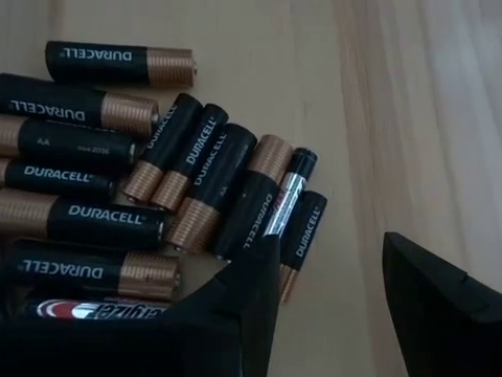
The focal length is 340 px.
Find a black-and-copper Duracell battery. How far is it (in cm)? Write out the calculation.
Position in the image: (25, 95)
Edge pixels: (71, 122), (78, 87)
Apparent span = sqrt((78 - 71)^2 + (122 - 87)^2) = 36 px
Physical span ≈ 1.2 cm
Depth = focal length * physical span / apparent span = 340 * 1.2 / 36 = 11.3 cm
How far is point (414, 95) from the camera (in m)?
0.165
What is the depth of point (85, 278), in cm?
10.2
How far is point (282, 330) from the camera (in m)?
0.124
